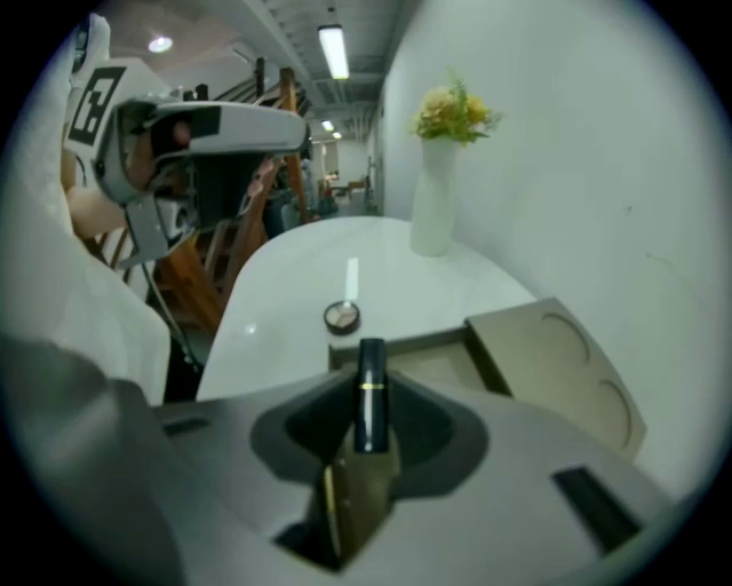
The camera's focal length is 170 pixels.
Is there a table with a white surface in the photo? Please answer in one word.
Yes
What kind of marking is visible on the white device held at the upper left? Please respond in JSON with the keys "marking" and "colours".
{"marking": "square fiducial-style marker", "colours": ["black", "white"]}
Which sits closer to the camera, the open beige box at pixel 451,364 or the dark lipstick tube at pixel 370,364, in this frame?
The dark lipstick tube
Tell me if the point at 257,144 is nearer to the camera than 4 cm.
No
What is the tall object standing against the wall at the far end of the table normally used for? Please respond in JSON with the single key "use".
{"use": "holding and displaying flowers"}
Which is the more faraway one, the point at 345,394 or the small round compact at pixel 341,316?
The small round compact at pixel 341,316
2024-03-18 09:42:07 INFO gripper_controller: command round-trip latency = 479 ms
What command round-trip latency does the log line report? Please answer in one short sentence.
The reported command round-trip latency is 479 ms.
